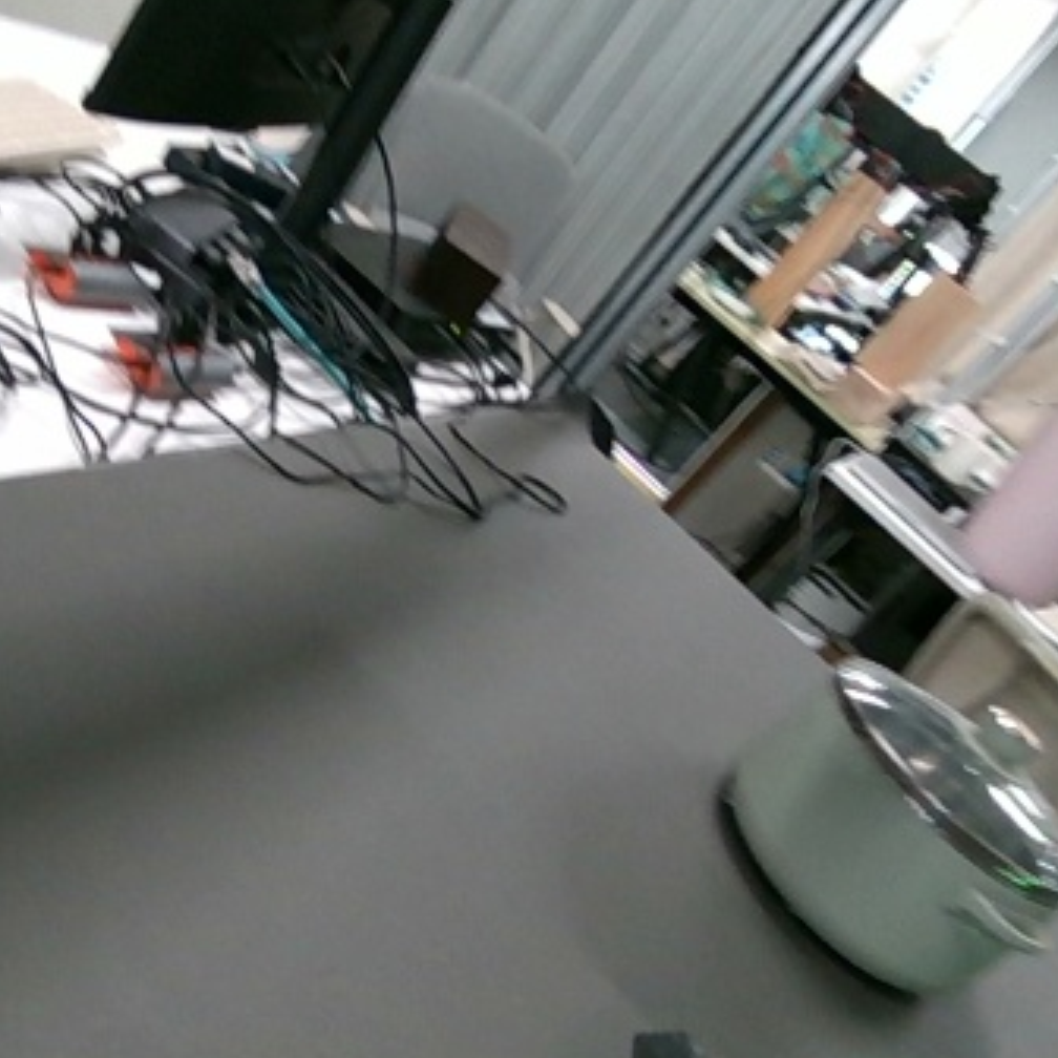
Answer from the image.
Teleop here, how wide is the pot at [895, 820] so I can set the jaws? 22.5 cm
